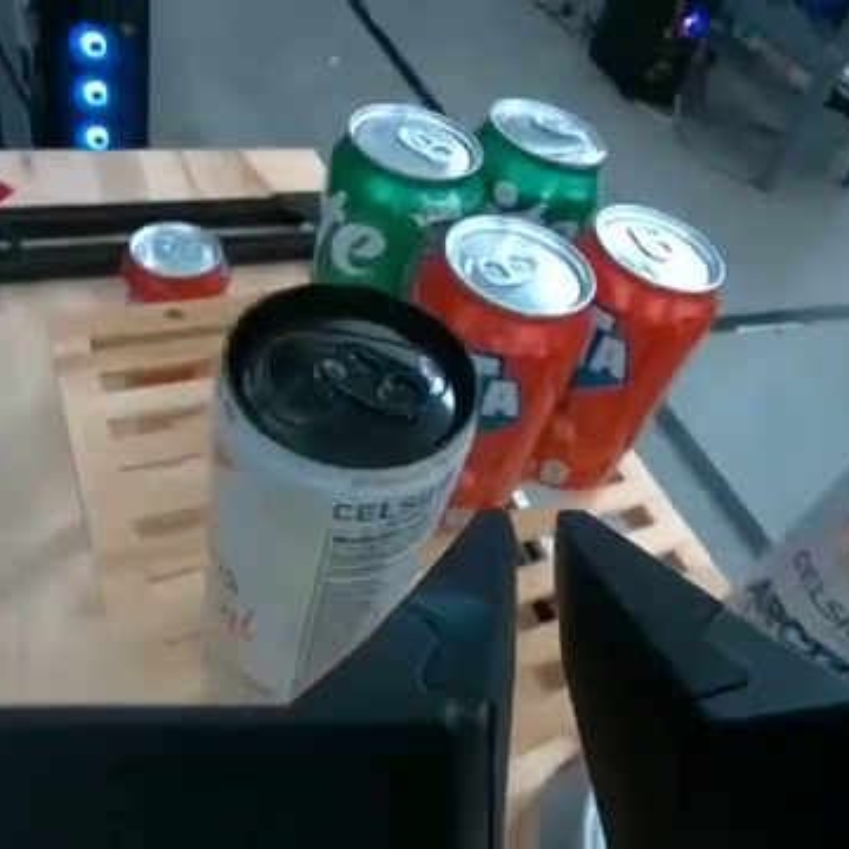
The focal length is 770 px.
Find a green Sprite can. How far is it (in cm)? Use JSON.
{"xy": [543, 149], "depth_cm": 32.3}
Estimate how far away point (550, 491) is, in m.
0.357
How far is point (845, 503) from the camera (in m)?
0.221
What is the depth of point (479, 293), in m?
0.246
